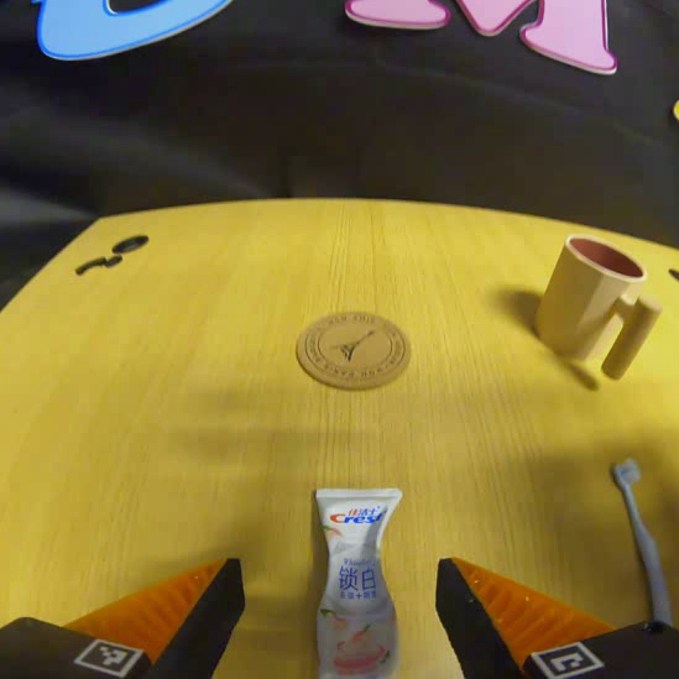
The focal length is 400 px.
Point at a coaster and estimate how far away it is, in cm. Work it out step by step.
Position in the image: (354, 350)
Edge pixels: (297, 351), (408, 351)
Apparent span = 408 - 297 = 111 px
Physical span ≈ 9.0 cm
Depth = focal length · physical span / apparent span = 400 · 9.0 / 111 = 32.4 cm
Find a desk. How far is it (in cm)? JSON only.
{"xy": [74, 433], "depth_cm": 24.6}
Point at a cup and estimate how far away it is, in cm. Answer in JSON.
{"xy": [588, 303], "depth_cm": 26.9}
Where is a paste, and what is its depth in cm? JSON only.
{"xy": [356, 612], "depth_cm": 15.7}
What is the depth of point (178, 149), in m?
0.428
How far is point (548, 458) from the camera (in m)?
0.248
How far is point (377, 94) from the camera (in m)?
0.365
